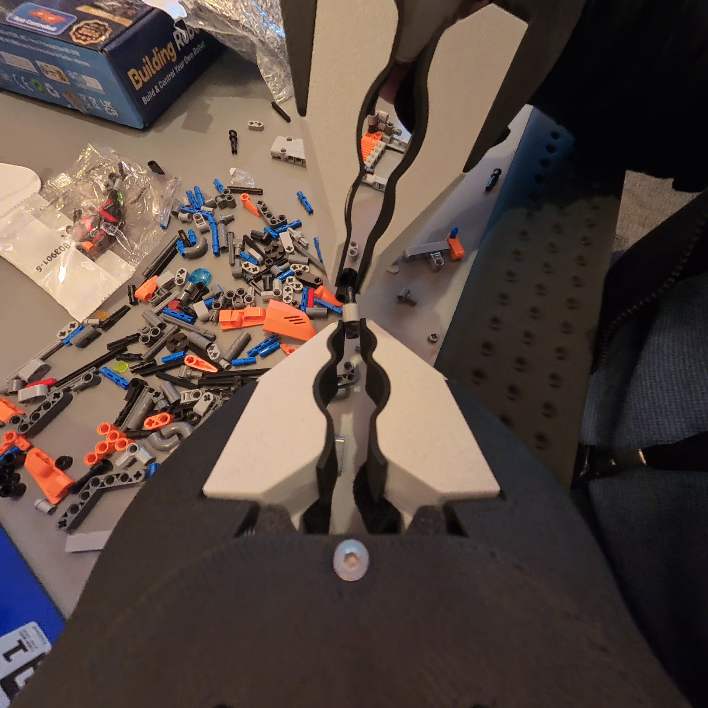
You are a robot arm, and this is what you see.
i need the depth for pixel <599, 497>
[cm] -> Depth: 17.9 centimeters.
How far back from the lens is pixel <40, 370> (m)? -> Estimated at 0.202 meters.
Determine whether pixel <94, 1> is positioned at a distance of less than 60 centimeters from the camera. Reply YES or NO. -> YES.
